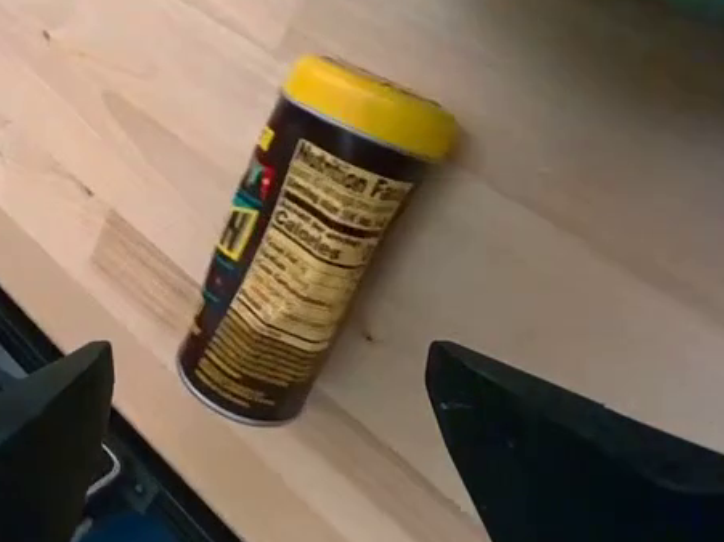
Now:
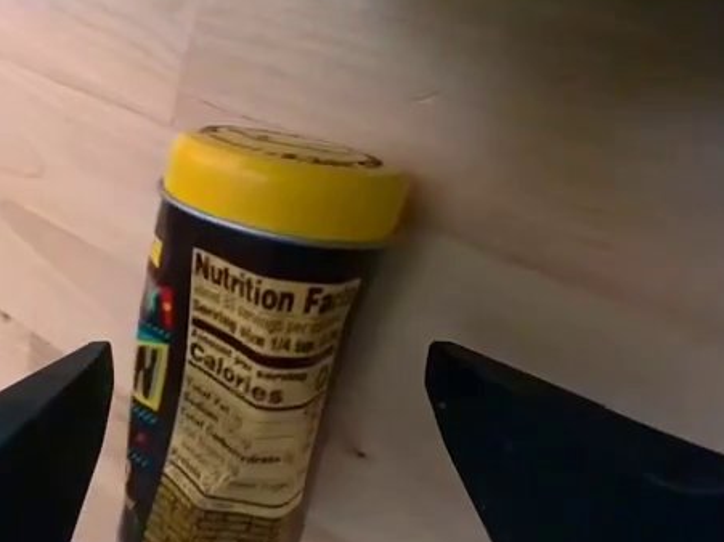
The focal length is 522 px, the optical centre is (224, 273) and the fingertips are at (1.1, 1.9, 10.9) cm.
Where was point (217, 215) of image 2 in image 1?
[326, 115]
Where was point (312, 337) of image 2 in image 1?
[371, 215]
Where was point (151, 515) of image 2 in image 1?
[214, 338]
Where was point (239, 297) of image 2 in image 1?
[327, 177]
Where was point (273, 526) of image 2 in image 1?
[305, 357]
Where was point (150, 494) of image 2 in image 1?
[215, 324]
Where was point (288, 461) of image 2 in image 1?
[329, 308]
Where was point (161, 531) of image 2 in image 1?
[220, 350]
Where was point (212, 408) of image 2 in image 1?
[283, 260]
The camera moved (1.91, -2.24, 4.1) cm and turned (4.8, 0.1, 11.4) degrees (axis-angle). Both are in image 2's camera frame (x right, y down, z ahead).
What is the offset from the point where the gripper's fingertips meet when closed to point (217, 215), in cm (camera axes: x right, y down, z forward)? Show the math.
Same point in image 1: (326, 115)
Lens distortion: small
With the camera's turn undone = (326, 115) rotated by (-4.8, -0.1, -11.4) degrees = (295, 145)
Shift in x = 295 - 217 = 78 px
Pixels from centre = 295 - 224 = 71 px
Depth = (focal length · move right - pixels from centre · move ahead) / shift = (522 · 1.91 - 71 · 4.1) / 78 = (997.02 - 291.1) / 78 = 705.92 / 78 = 9.1 cm
Right of the camera = (x - centre x) · depth / focal length = (217 - 224) · 9.1 / 522 = -0.1 cm
Down from the camera = (y - centre y) · depth / focal length = (215 - 273) · 9.1 / 522 = -1.0 cm
Offset = (right, down, depth) - fingertips = (-0.1, -1.0, 9.1) - (1.1, 1.9, 10.9) = (-1.2, -2.9, -1.8) cm
Would closing now pinch that exact spot? no
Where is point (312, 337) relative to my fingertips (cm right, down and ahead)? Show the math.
Same point in image 1: (371, 215)
Lens distortion: small
With the camera's turn undone = (371, 215) rotated by (-4.8, -0.1, -11.4) degrees = (359, 231)
Shift in y = 231 - 337 = -106 px
Pixels from centre = 231 - 273 = -42 px
Depth = (focal length · move down - pixels from centre · move ahead) / shift = (522 · (-2.24) - (-42) · 4.1) / (-106) = (-1169.28 - (-172.2)) / (-106) = -997.08 / (-106) = 9.4 cm
Right of the camera = (x - centre x) · depth / focal length = (312 - 224) · 9.4 / 522 = 1.6 cm
Down from the camera = (y - centre y) · depth / focal length = (337 - 273) · 9.4 / 522 = 1.2 cm
Offset = (right, down, depth) - fingertips = (1.6, 1.2, 9.4) - (1.1, 1.9, 10.9) = (0.5, -0.7, -1.5) cm
Would closing now pinch that exact spot? maybe
